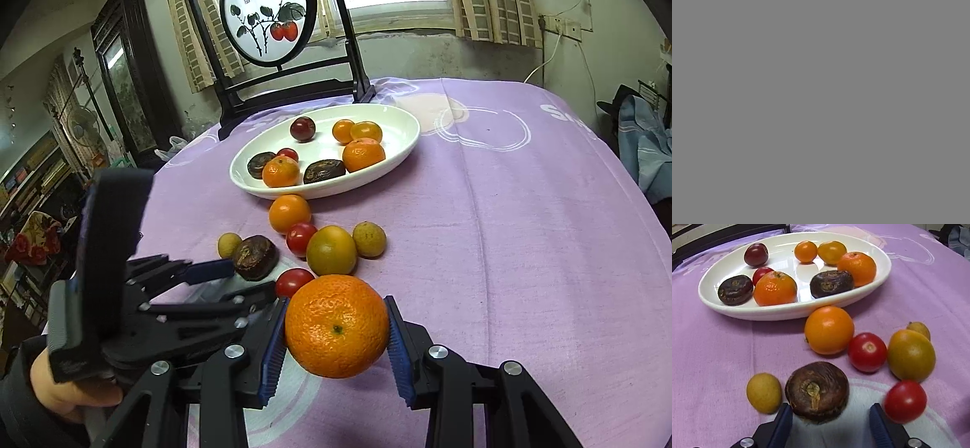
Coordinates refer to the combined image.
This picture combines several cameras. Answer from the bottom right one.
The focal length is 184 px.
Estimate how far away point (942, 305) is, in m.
0.202
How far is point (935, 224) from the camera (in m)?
0.875
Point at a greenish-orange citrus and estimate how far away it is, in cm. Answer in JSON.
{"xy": [911, 355], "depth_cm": 12.0}
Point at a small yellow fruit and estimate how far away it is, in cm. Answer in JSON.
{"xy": [764, 393], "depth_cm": 11.3}
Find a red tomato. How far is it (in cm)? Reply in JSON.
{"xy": [905, 401], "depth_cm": 10.6}
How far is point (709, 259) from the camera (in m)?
0.298
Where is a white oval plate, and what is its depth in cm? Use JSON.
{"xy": [864, 291], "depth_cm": 15.3}
